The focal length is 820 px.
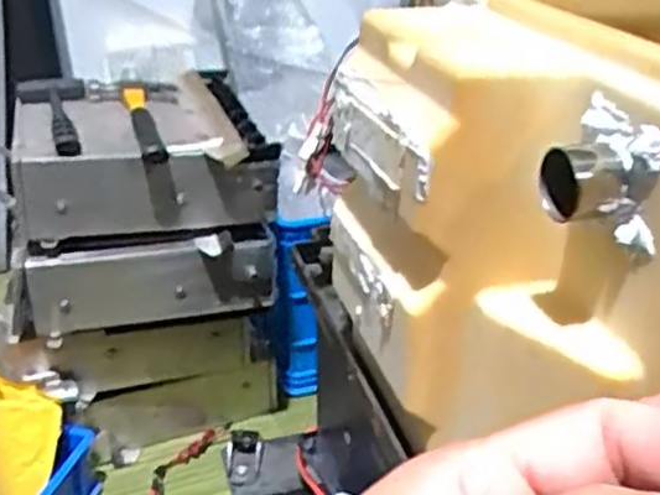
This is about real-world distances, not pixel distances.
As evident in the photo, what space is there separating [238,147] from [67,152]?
6.74 inches

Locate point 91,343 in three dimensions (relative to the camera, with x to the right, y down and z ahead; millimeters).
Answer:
(-271, 109, 944)

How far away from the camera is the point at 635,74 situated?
341 mm

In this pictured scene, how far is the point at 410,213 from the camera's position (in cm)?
37.4

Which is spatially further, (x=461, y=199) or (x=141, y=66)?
(x=141, y=66)

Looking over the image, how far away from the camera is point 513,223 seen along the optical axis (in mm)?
353

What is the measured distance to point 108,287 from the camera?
0.883m

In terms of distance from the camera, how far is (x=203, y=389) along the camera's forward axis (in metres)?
1.053

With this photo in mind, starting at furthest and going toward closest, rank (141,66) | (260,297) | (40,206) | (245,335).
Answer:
(141,66) > (245,335) > (260,297) > (40,206)

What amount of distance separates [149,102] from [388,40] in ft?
2.044

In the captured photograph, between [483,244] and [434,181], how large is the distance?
0.036 meters

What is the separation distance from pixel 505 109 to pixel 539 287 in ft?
0.318

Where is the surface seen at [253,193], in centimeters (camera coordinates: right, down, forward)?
(-8.2, -5.8, 88.7)

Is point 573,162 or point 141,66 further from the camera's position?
point 141,66

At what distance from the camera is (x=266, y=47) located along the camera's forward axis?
1.596 meters

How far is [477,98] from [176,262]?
2.012 ft

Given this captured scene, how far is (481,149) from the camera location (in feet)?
1.097

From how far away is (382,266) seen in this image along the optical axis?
0.426m

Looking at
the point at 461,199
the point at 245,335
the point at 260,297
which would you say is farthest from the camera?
the point at 245,335

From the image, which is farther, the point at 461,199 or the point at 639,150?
the point at 461,199

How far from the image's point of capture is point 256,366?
41.77 inches

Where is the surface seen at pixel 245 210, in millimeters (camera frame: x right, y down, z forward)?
(-91, -40, 897)

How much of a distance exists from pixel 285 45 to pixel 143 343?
846 mm
